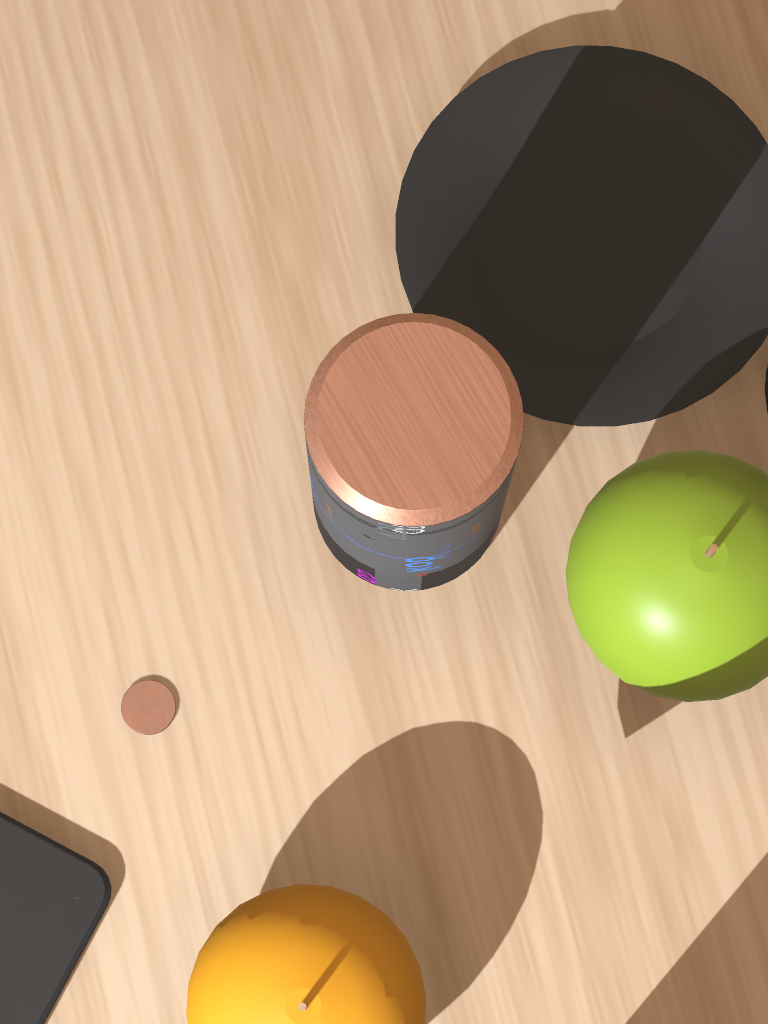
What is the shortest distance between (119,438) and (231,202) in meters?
0.096

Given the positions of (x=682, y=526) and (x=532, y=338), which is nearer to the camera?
(x=682, y=526)

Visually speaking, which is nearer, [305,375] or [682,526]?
[682,526]

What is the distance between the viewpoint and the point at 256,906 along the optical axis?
0.715m

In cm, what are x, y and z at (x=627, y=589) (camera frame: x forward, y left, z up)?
(71.8, -7.7, -2.5)

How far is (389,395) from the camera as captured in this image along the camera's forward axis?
26.63 inches

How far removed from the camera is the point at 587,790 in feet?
2.541

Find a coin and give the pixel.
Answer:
(148, 707)

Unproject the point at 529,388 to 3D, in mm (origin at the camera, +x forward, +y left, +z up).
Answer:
(790, -51, 43)

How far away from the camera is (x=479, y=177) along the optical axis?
81.1 cm

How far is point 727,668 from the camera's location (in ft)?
2.368

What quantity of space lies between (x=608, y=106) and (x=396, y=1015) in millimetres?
332

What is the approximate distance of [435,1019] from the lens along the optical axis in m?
0.759

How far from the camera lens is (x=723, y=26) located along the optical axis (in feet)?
2.729

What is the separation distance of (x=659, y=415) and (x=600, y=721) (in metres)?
0.108

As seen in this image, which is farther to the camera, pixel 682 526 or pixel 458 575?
pixel 458 575

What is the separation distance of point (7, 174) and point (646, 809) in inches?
12.65

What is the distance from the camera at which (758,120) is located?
0.824m
